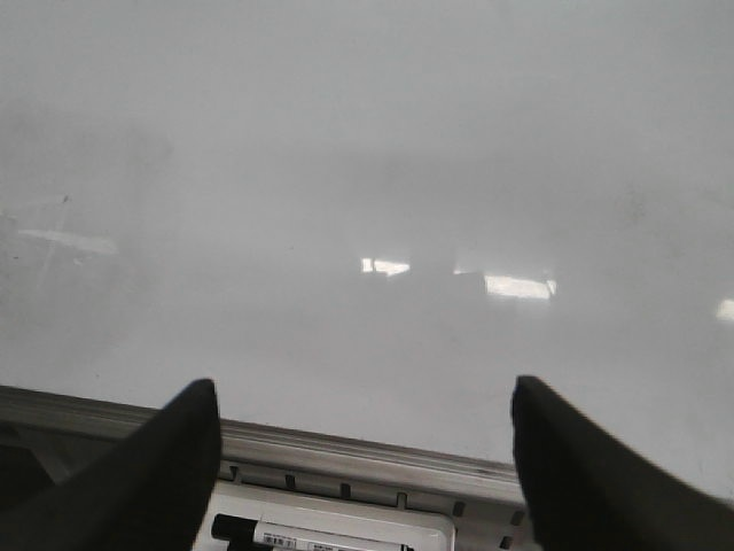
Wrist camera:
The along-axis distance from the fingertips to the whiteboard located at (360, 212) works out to 0.169 m.
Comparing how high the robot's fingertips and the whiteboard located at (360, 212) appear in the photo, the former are lower.
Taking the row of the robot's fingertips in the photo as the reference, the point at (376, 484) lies below it.
